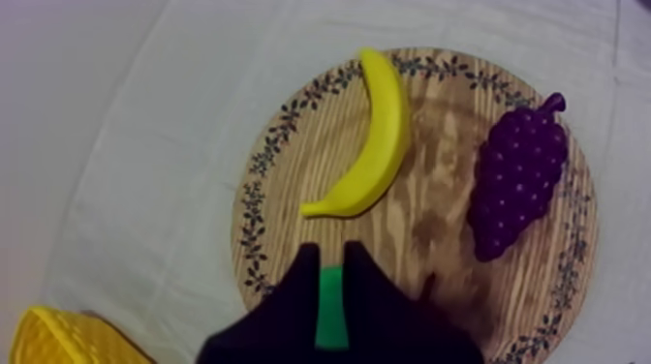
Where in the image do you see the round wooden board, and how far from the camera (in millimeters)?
[265,174], 347 millimeters

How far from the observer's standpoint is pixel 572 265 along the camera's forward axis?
10.06 inches

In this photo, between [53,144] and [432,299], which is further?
[53,144]

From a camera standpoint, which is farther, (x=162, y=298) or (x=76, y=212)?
(x=76, y=212)

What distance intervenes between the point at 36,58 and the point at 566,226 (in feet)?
1.876

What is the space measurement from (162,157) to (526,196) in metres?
0.366

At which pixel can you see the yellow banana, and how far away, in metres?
[373, 145], 0.305 metres

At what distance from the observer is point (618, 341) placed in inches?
9.08

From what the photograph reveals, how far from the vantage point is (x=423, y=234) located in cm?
30.7

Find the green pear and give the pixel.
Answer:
(330,313)

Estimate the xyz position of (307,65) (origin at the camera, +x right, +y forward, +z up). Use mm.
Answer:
(-18, 372, 123)

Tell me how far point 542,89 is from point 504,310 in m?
0.203

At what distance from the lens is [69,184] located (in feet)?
1.407

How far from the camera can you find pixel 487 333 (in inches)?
10.73

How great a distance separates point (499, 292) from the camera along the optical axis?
28.0cm

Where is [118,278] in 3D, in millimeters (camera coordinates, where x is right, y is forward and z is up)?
(-242, 382, -110)

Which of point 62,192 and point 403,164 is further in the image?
point 62,192

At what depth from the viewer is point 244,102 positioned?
0.382 m

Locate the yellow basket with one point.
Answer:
[54, 342]

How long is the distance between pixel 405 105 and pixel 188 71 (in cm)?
26.2

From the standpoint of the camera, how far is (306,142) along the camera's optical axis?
1.139 ft
